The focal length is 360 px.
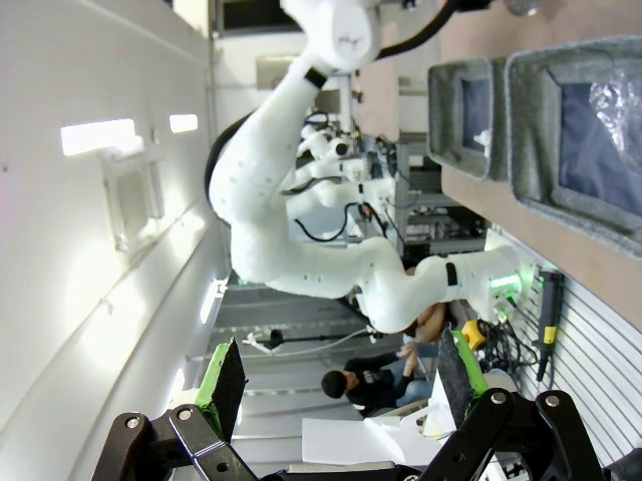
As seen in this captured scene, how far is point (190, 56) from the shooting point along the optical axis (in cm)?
426.0

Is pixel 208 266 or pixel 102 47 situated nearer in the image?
pixel 102 47

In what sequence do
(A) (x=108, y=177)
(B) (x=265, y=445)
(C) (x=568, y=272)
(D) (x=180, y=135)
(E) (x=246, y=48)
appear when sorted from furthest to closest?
(E) (x=246, y=48)
(D) (x=180, y=135)
(B) (x=265, y=445)
(A) (x=108, y=177)
(C) (x=568, y=272)

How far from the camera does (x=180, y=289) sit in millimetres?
3546

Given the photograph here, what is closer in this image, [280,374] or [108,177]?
[108,177]

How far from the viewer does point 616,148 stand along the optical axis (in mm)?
334

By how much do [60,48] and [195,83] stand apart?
309.3 centimetres

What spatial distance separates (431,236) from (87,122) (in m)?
2.381

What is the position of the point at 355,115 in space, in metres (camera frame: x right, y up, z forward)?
(0.255, 0.964, 2.473)

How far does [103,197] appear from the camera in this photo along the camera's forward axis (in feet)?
7.315

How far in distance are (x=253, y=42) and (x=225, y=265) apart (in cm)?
358.7

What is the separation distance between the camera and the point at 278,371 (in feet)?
14.626

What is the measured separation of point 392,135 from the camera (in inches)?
67.62

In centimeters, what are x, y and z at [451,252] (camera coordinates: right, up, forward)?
(77.8, -0.1, 206.7)

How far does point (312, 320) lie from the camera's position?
4757 millimetres

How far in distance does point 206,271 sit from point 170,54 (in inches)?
105.70

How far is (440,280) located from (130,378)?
238.7 cm

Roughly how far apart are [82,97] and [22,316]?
4.856 ft

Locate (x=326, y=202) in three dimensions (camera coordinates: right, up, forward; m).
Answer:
(0.036, 0.250, 1.867)

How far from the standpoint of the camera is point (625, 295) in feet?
1.136

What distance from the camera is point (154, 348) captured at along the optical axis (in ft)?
9.158

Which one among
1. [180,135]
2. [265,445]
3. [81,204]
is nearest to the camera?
[81,204]
